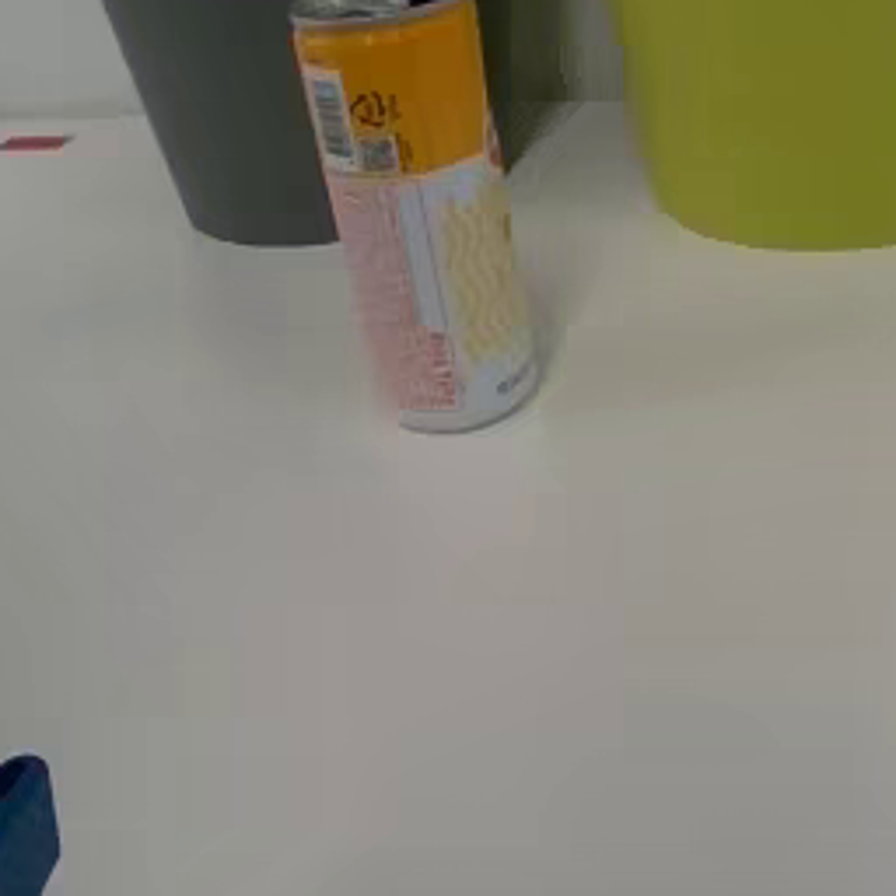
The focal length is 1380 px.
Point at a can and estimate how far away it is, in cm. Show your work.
Pixel: (393, 89)
Edges: (333, 216), (505, 186)
Size in pixels = sqrt((505 - 333)^2 + (216 - 186)^2) = 175 px
True size: about 5.1 cm
Depth = focal length * true size / size in pixels = 1380 * 5.1 / 175 = 40.2 cm
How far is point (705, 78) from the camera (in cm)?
49.3
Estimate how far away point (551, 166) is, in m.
0.625
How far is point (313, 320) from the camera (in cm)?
51.8
